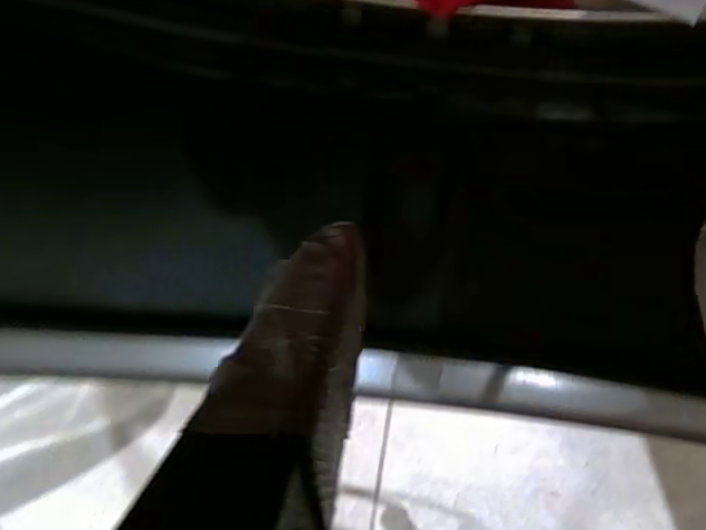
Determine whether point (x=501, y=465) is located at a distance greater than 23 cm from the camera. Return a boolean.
True
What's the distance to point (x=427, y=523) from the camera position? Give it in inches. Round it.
Its depth is about 22 in.
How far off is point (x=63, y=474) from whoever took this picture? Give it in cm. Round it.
Its depth is about 60 cm.
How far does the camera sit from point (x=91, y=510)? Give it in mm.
Its depth is about 598 mm.
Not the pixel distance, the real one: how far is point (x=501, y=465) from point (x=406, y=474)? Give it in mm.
Looks like 72 mm.
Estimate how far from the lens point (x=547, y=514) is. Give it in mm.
Approximately 530 mm.
